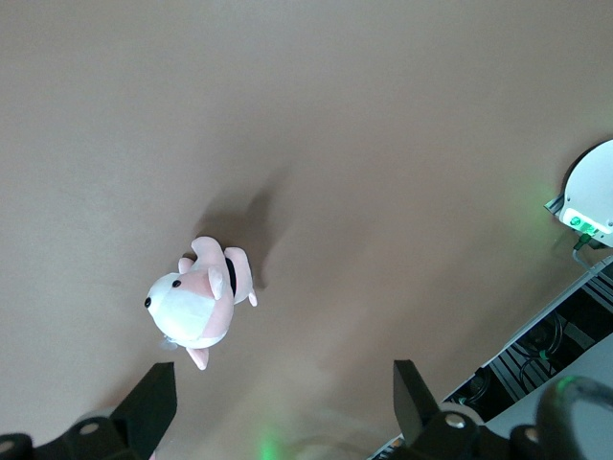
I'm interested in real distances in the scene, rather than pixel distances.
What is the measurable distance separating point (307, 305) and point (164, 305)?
0.283 meters

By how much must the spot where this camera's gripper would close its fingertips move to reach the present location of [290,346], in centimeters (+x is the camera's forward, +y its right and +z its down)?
(55.1, -2.4, 16.2)

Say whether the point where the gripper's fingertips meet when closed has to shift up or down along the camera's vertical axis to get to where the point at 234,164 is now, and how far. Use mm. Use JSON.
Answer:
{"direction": "up", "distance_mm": 156}

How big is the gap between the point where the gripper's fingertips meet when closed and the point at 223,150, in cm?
41.2

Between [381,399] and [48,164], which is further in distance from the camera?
[381,399]

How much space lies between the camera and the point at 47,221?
0.536 meters

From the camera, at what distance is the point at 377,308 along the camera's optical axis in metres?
0.697

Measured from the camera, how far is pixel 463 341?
774 millimetres

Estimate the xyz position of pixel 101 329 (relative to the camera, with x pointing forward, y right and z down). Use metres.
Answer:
(0.637, -0.360, 0.169)

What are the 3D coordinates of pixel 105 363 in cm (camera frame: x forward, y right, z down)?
(67.5, -37.3, 24.3)

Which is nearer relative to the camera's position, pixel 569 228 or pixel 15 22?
pixel 15 22

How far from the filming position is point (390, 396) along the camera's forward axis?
0.827 metres

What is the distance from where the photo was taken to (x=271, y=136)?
521 mm

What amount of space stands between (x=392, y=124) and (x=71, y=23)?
421 mm

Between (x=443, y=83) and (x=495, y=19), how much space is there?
99 mm

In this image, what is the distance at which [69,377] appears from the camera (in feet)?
2.229

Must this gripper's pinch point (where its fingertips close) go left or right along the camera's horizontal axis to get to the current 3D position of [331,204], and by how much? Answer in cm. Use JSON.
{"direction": "right", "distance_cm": 4.7}

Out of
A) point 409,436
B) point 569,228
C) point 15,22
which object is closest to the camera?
point 409,436

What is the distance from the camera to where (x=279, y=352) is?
2.355 feet

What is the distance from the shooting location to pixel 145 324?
2.113ft

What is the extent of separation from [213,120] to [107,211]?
20.9cm

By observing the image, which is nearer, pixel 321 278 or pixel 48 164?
pixel 48 164

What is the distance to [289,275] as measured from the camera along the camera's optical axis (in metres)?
0.636

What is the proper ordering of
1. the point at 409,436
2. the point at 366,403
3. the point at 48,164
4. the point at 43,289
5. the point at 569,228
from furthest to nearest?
the point at 366,403 > the point at 569,228 > the point at 43,289 > the point at 48,164 > the point at 409,436

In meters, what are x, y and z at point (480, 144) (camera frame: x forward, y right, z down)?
(0.569, 0.265, -0.135)

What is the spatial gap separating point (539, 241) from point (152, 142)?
0.674m

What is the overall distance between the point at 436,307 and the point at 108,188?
1.979 ft
